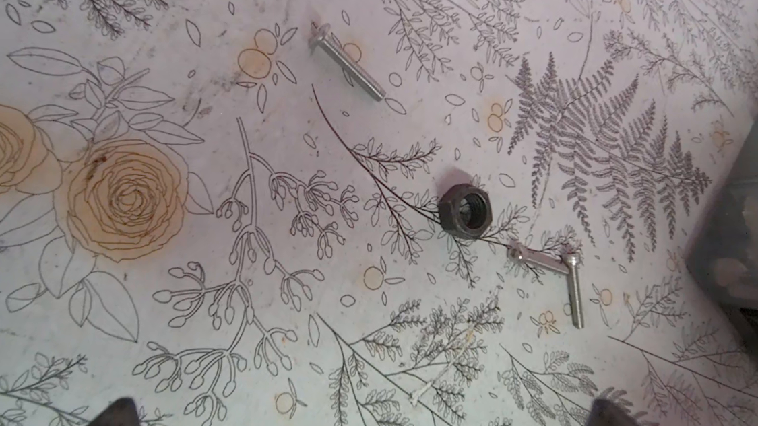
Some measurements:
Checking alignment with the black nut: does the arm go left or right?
right

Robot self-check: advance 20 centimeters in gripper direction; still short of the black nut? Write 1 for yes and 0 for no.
0

